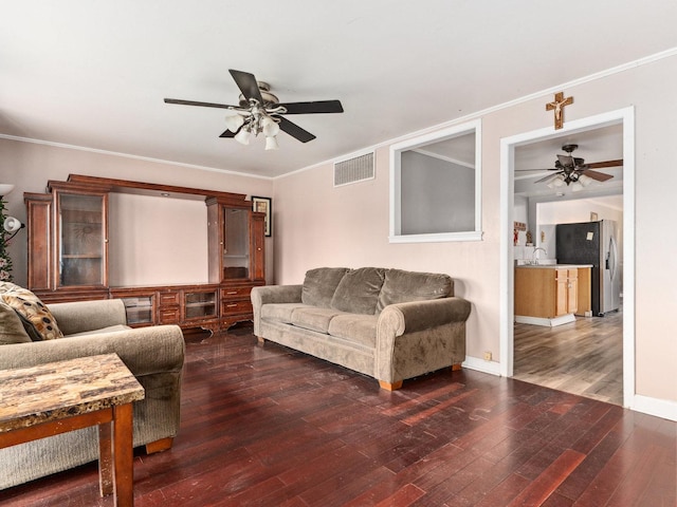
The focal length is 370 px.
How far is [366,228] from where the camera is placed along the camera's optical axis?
15.9 feet

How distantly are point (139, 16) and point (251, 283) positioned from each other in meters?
3.94

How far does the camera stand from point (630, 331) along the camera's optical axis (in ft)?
8.89

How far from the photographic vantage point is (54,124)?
12.8 ft

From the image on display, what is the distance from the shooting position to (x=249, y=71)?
280cm

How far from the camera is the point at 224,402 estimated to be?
2801 millimetres

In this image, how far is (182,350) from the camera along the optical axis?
207 centimetres

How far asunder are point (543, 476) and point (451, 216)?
4092mm

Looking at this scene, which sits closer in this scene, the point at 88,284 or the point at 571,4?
the point at 571,4

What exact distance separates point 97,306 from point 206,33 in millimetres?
2371

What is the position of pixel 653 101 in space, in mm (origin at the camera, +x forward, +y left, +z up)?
(2629, -2207, 1065)

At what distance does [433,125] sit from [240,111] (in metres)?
2.06

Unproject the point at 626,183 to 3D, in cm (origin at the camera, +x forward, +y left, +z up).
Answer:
(274, -211, 51)

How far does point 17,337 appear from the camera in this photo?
179 centimetres

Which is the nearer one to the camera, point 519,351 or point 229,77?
point 229,77

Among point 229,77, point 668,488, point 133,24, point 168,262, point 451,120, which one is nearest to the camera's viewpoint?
point 668,488

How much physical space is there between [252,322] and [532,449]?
4.54 m

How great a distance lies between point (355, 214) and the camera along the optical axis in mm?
5000

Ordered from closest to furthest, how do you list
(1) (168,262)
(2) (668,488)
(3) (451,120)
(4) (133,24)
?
(2) (668,488) → (4) (133,24) → (3) (451,120) → (1) (168,262)

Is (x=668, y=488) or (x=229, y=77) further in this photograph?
(x=229, y=77)

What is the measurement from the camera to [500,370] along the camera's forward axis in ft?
11.3

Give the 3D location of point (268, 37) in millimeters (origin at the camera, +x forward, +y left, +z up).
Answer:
(2365, 444, 1365)

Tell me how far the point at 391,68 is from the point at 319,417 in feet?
8.37
